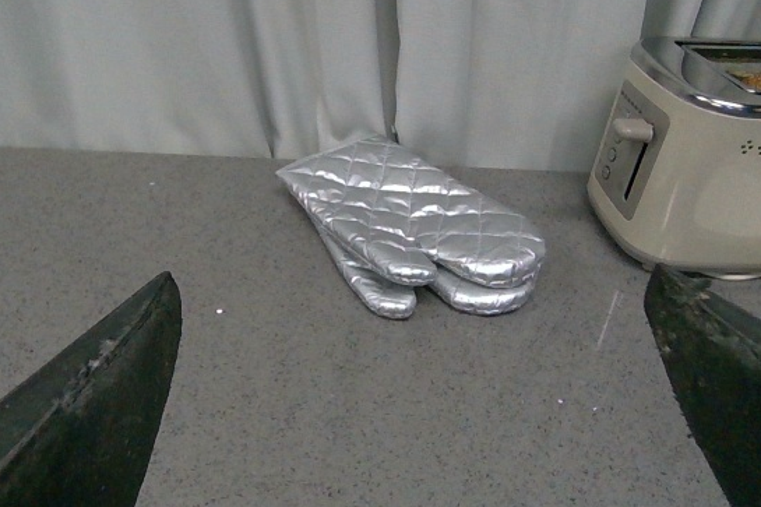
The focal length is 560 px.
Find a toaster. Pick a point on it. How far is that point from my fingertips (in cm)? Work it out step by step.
Where the fingertips would meet: at (410, 284), depth ~ 10.2 cm
Toaster: at (694, 185), depth ~ 47.2 cm
Ahead = object depth - fingertip depth = 47.2 - 10.2 = 37.0 cm
Right of the fingertips ~ 28.1 cm
Down from the fingertips ~ -1.7 cm
Straight-line distance = sqrt(ahead**2 + right**2 + down**2) = sqrt(37.0**2 + 28.1**2 + (-1.7)**2) = 46.5 cm
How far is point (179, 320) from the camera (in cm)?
9.9
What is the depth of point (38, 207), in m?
0.595
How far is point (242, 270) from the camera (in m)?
0.523
